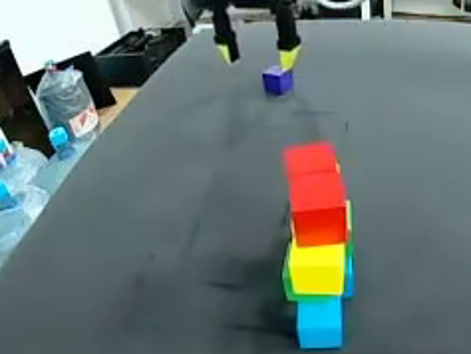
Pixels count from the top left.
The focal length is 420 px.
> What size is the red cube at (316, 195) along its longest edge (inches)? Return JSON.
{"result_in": 1.6}
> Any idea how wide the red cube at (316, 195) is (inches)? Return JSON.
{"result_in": 1.1}
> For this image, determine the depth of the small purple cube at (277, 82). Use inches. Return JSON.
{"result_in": 21.5}
